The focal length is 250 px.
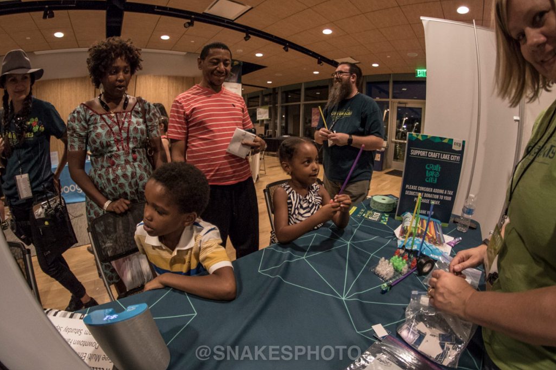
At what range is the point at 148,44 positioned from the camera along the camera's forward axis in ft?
13.1

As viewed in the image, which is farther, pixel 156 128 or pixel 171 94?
pixel 171 94

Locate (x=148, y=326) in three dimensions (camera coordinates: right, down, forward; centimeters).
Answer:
(-25, 28, 48)

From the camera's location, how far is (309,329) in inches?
27.0

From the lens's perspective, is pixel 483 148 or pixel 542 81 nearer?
pixel 542 81

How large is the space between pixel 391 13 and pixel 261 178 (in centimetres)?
460

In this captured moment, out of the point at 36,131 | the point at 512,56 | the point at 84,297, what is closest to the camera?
the point at 512,56

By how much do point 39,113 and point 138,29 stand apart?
11.7 ft

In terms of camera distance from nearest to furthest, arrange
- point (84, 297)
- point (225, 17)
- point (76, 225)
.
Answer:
point (84, 297), point (76, 225), point (225, 17)

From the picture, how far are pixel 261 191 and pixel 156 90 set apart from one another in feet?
9.36

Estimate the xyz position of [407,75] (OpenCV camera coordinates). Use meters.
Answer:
(4.08, -3.46, 7.77)

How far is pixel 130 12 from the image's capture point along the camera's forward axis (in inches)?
137

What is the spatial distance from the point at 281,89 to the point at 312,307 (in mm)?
12280

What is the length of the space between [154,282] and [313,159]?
1.01 metres

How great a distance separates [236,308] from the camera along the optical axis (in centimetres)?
76

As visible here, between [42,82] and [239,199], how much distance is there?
1147 millimetres

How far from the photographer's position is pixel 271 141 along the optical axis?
31.8 ft

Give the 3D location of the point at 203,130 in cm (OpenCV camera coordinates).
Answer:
(-47, -35, 155)

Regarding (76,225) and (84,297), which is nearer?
(84,297)

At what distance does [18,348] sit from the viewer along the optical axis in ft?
1.00

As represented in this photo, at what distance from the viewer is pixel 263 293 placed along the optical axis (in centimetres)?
83

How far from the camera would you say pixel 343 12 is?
11.8 ft

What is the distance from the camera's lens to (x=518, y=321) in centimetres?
44
